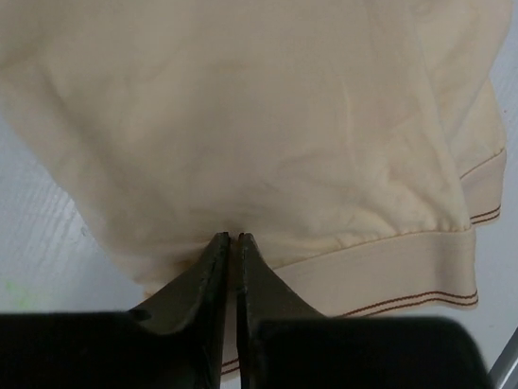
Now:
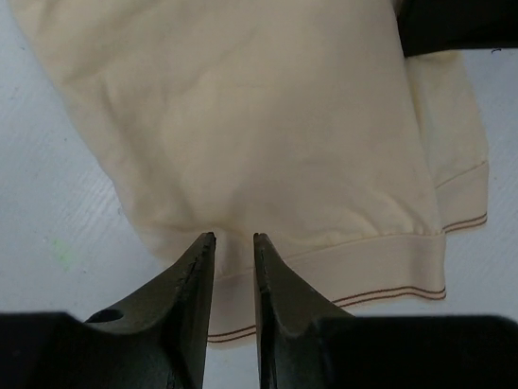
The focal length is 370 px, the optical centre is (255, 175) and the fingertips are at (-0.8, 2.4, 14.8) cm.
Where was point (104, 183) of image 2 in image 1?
[56, 200]
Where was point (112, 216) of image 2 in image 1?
[75, 239]
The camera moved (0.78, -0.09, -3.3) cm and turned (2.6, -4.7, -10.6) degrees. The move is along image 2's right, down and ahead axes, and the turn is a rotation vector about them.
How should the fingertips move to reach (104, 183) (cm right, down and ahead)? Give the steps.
Same point in image 1: (56, 200)
Lens distortion: small
Corrected for the turn = (56, 200) rotated by (-2.6, 4.7, 10.6) degrees = (90, 183)
Disparity in x = 90 - 104 = -14 px
Pixels from centre = 90 - 255 = -165 px
Depth = (focal length × move right - pixels from centre × move ahead) / disparity = (370 × 0.78 - (-165) × (-3.3)) / (-14) = (288.6 - 544.5) / (-14) = -255.9 / (-14) = 18.3 cm
Right of the camera = (x - centre x) × depth / focal length = (104 - 255) × 18.3 / 370 = -7.5 cm
Down from the camera = (y - centre y) × depth / focal length = (183 - 175) × 18.3 / 370 = 0.4 cm
Offset = (right, down, depth) - fingertips = (-7.5, 0.4, 18.3) - (-0.8, 2.4, 14.8) = (-6.7, -2.0, 3.5) cm
Would the fingertips close on that exact spot? no
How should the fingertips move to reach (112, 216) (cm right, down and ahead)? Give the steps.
Same point in image 1: (75, 239)
Lens distortion: small
Corrected for the turn = (75, 239) rotated by (-2.6, 4.7, 10.6) degrees = (100, 223)
Disparity in x = 100 - 112 = -12 px
Pixels from centre = 100 - 255 = -155 px
Depth = (focal length × move right - pixels from centre × move ahead) / disparity = (370 × 0.78 - (-155) × (-3.3)) / (-12) = (288.6 - 511.5) / (-12) = -222.9 / (-12) = 18.6 cm
Right of the camera = (x - centre x) × depth / focal length = (112 - 255) × 18.6 / 370 = -7.2 cm
Down from the camera = (y - centre y) × depth / focal length = (216 - 175) × 18.6 / 370 = 2.1 cm
Offset = (right, down, depth) - fingertips = (-7.2, 2.1, 18.6) - (-0.8, 2.4, 14.8) = (-6.4, -0.3, 3.8) cm
Would the fingertips close on that exact spot? no
